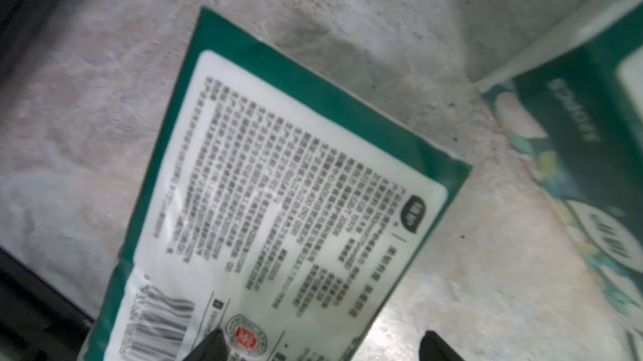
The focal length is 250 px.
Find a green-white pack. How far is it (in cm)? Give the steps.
Pixel: (281, 201)
Endpoints: (135, 203), (362, 340)
Apparent span = sqrt((362 - 135)^2 + (340 - 203)^2) = 265 px
Real span: about 9.3 cm
Depth = focal length * real span / apparent span = 250 * 9.3 / 265 = 8.8 cm
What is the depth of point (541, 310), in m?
0.131
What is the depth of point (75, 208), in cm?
14.1
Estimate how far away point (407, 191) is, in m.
0.078
